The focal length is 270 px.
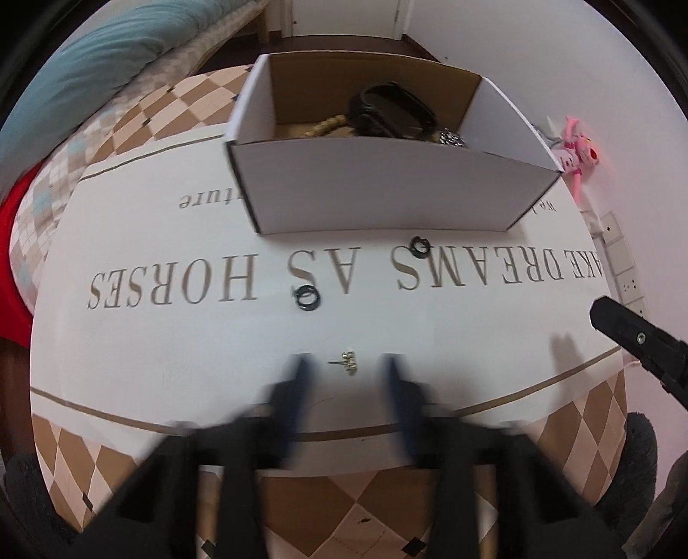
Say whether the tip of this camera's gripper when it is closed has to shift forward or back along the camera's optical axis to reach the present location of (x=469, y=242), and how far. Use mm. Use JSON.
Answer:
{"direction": "forward", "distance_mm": 32}

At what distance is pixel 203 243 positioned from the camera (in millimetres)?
147

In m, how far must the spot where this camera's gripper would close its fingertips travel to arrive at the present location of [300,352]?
0.023

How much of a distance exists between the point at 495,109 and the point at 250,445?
248mm

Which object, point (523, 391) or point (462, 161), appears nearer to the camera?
point (462, 161)

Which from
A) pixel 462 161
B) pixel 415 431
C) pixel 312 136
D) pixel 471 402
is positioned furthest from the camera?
pixel 312 136

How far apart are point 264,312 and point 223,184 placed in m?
0.102

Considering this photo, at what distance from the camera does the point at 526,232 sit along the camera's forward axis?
17.3 centimetres

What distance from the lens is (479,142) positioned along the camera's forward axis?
0.578 ft

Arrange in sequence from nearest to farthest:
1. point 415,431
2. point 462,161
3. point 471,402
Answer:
point 415,431
point 462,161
point 471,402

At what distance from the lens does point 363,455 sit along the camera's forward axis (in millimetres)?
115

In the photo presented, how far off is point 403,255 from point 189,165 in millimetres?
181

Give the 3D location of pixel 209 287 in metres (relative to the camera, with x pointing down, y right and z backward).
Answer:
(-0.003, -0.078, -0.138)

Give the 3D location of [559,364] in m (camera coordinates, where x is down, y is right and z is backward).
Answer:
(0.052, 0.153, -0.138)

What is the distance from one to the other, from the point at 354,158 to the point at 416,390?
0.097 meters

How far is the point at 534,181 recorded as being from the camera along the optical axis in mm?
113

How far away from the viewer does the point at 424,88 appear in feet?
0.526

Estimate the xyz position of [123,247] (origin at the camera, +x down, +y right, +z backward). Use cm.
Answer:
(-3.3, -16.4, -14.1)

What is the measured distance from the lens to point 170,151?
0.176 m

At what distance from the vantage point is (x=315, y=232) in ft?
0.508

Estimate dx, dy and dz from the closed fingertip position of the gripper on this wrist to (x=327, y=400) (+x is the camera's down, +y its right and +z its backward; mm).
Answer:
(19, -9, 7)

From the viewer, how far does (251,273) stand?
0.143 metres

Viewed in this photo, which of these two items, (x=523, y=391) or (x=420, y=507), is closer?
(x=420, y=507)

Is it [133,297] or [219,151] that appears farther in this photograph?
[219,151]

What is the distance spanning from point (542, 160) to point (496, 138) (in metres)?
0.054

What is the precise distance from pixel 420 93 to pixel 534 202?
12.6 centimetres

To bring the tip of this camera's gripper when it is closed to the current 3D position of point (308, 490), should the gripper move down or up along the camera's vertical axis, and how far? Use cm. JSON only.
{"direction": "down", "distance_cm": 6.6}
